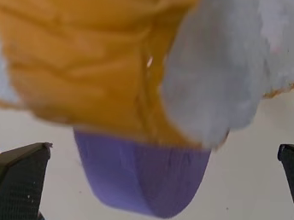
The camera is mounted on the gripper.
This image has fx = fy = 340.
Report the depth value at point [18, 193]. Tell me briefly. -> In this image, the depth of point [18, 193] is roughly 7.7 centimeters.
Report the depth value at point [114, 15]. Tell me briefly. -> In this image, the depth of point [114, 15] is roughly 6.4 centimeters.
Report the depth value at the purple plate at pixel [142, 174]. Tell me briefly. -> In this image, the depth of the purple plate at pixel [142, 174] is roughly 9.5 centimeters.
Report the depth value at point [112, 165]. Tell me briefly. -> In this image, the depth of point [112, 165] is roughly 9.3 centimeters.
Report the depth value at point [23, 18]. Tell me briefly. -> In this image, the depth of point [23, 18] is roughly 6.6 centimeters.
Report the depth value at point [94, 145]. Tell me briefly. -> In this image, the depth of point [94, 145] is roughly 9.0 centimeters.
